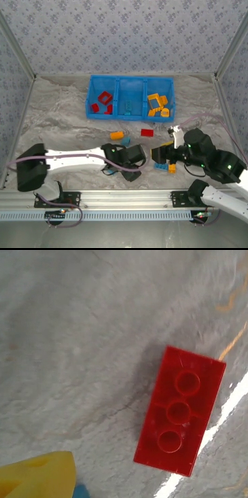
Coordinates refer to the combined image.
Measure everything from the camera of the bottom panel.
> How far forward is the flat red brick near <180, 409>, measured from the fingertips along where the gripper points? Measure in inches.
Projected onto the approach axis, the distance from the fingertips to the flat red brick near <180, 409> comes to 1.9 inches.
> sideways offset the flat red brick near <180, 409> vs gripper
Measure in inches.
Measured sideways from the fingers, the position of the flat red brick near <180, 409> is 0.4 inches to the right.
